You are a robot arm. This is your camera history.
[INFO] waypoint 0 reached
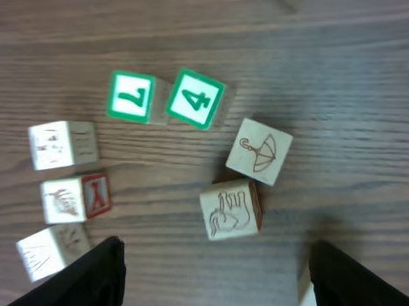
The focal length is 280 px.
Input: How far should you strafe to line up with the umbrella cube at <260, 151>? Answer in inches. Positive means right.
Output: +0.8
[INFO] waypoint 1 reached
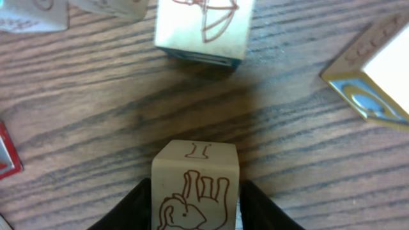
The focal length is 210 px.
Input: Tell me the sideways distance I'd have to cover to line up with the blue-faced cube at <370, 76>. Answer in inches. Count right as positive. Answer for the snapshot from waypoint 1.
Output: +2.0
